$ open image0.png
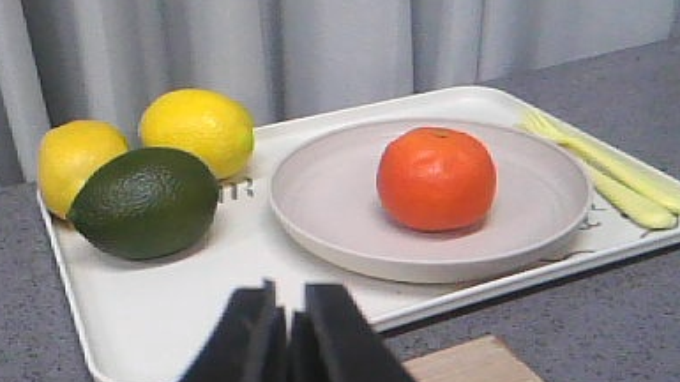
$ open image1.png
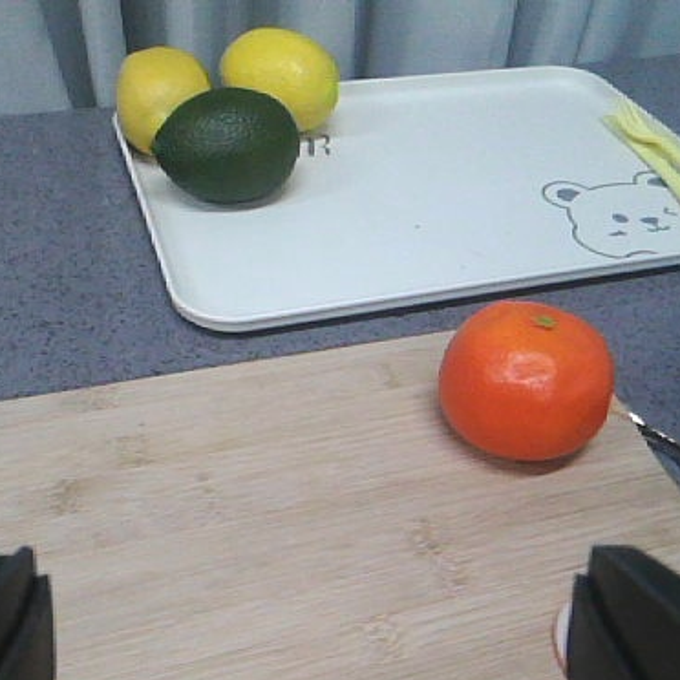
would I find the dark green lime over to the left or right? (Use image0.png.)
left

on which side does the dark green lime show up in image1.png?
left

